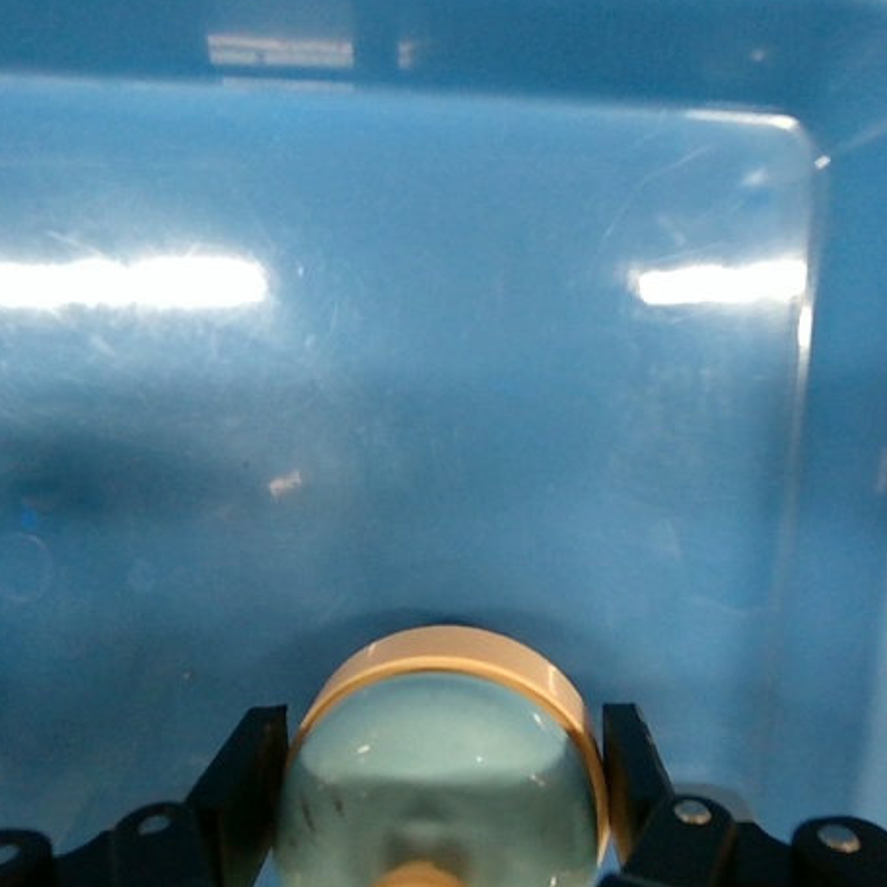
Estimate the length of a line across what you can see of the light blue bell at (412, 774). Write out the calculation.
Physical size: about 5.8 cm
Endpoints: (286, 774), (603, 774)
Apparent size = 603 - 286 = 317 px
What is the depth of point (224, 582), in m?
0.172
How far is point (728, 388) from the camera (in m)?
0.160
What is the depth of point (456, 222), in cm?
15.8
